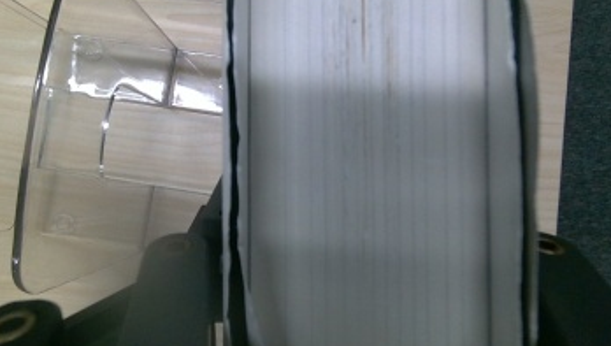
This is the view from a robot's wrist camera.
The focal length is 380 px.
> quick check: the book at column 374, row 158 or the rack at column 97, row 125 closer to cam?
The book
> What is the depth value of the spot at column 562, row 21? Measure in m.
0.265 metres
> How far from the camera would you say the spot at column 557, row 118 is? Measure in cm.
26.5 centimetres
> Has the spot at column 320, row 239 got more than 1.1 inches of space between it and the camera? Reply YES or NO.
YES
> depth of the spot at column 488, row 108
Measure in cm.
6.1 centimetres
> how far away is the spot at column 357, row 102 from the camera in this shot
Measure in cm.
6.3 centimetres
